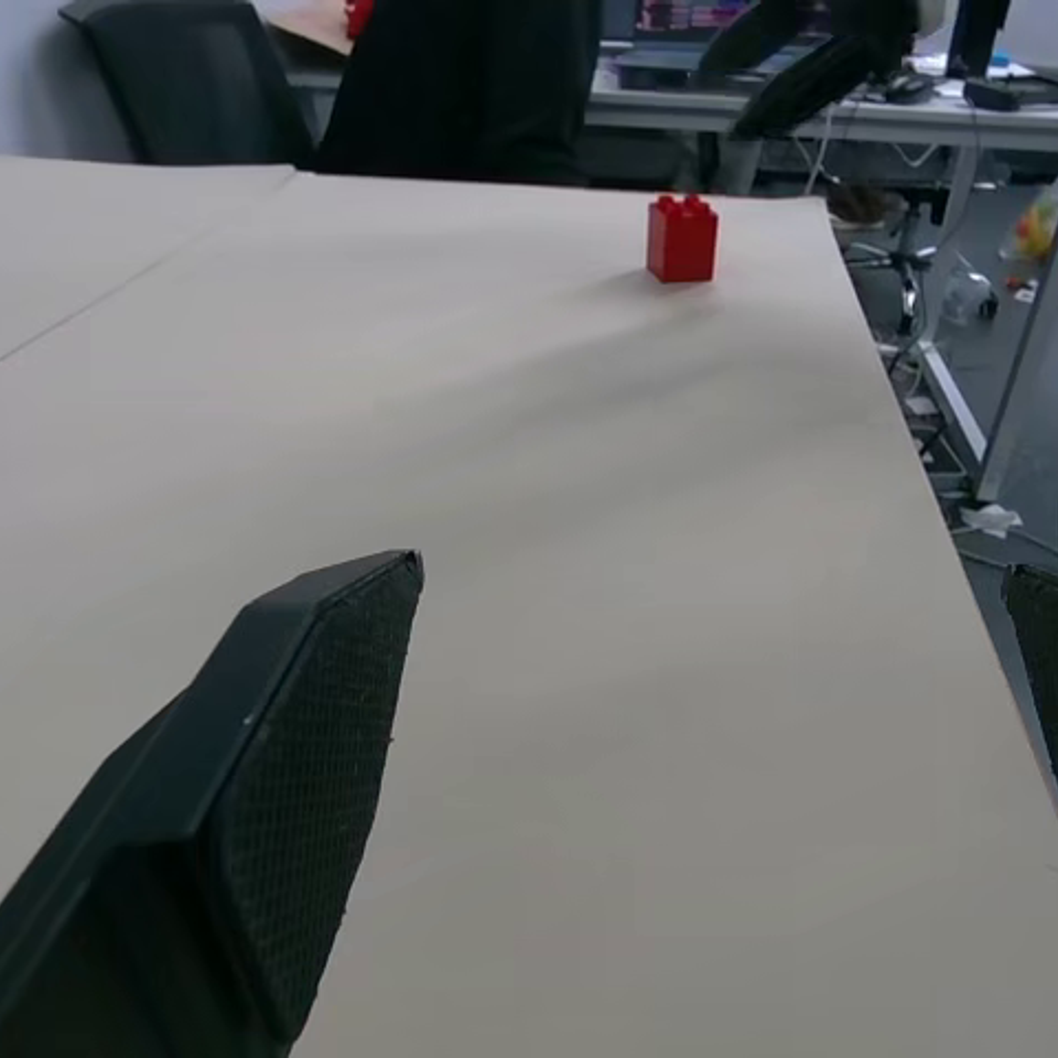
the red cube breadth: 43 millimetres.
